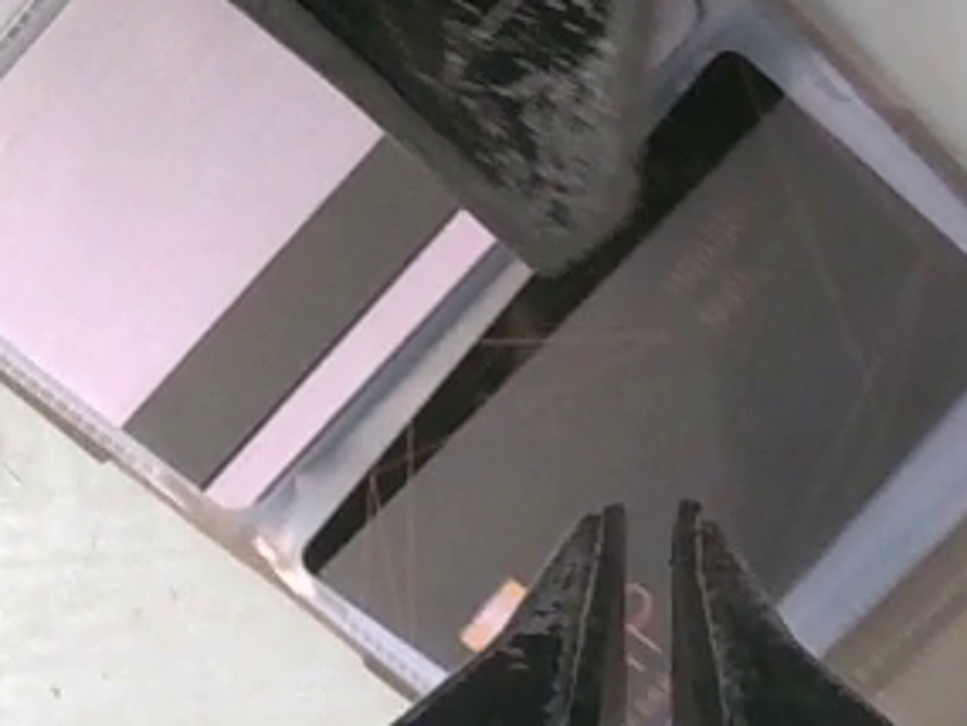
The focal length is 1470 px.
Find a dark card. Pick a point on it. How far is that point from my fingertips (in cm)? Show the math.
Where the fingertips would meet: pixel (644, 547), depth ≈ 14.9 cm
Dark card: pixel (734, 371), depth ≈ 18.7 cm
Forward = object depth − fingertip depth = 18.7 − 14.9 = 3.8 cm
Right of the fingertips ≈ 1.1 cm
Down from the fingertips ≈ -1.8 cm
Distance = √(forward² + right² + down²) = √(3.8² + 1.1² + (-1.8)²) = 4.3 cm
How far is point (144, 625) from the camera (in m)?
0.199
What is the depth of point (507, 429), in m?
0.185
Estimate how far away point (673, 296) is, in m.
0.184
